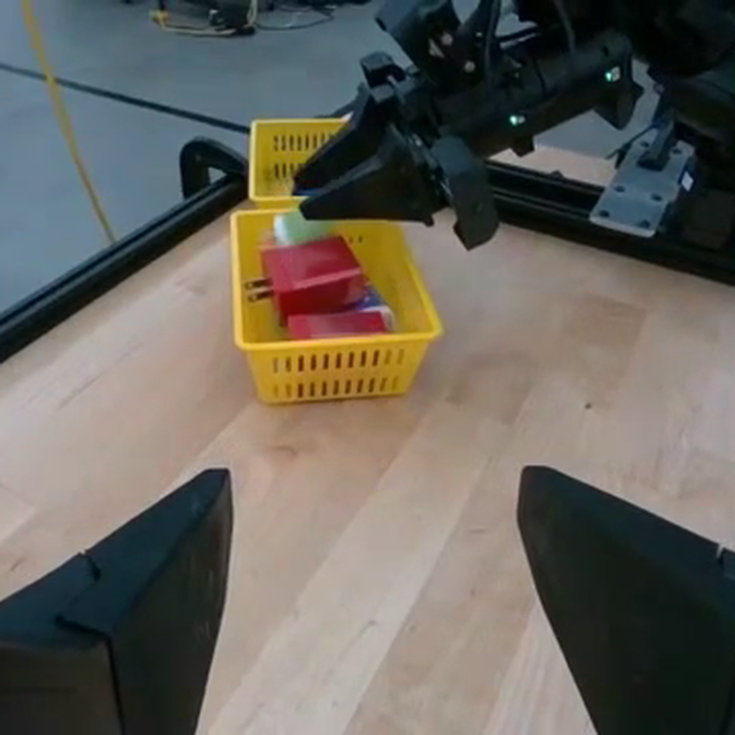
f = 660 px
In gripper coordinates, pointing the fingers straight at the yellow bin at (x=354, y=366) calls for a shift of 1.3 cm right and 6.7 cm down.
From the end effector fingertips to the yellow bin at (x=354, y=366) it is 26.4 cm.
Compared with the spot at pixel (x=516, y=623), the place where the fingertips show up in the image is higher.
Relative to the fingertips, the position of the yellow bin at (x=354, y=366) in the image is higher.
